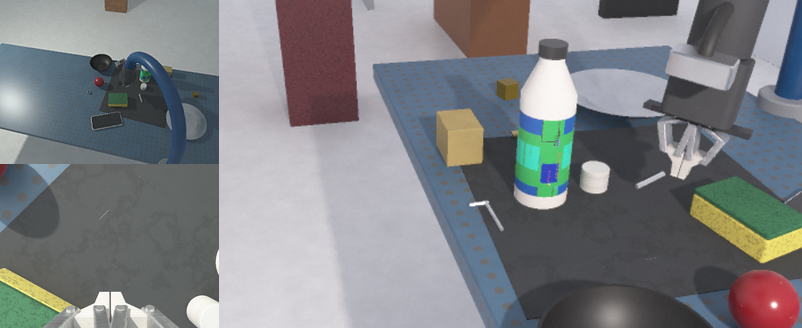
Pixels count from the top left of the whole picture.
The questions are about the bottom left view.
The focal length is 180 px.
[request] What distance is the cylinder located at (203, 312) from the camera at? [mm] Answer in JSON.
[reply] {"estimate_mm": 164}
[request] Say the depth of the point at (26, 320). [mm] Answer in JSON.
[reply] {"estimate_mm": 146}
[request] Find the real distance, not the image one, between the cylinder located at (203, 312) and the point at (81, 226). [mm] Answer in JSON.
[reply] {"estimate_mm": 139}
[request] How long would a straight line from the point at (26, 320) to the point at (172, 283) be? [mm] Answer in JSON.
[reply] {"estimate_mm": 141}
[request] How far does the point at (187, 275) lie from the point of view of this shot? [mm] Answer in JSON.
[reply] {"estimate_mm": 189}
